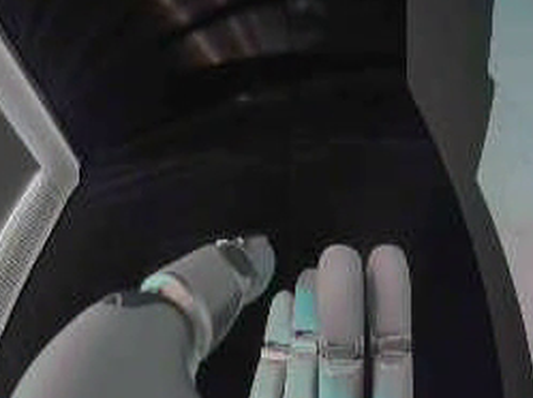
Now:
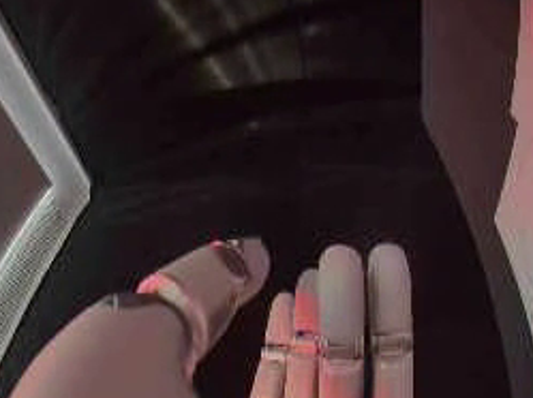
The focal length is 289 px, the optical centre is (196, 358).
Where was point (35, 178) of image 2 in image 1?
[23, 162]
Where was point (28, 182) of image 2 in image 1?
[17, 166]
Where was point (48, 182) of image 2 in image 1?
[36, 165]
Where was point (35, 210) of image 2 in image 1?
[25, 194]
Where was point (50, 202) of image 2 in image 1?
[39, 185]
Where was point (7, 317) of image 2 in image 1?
[1, 303]
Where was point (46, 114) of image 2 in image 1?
[32, 98]
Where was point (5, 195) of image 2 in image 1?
out of view
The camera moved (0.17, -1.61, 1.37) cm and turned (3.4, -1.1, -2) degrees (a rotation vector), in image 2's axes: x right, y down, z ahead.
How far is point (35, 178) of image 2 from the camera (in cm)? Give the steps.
Match in image 1: (23, 162)
Lens distortion: too large to triangulate
Estimated depth: about 148.9 cm
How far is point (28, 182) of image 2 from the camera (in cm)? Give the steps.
Match in image 1: (17, 166)
Lens distortion: too large to triangulate
Estimated depth: about 146.1 cm
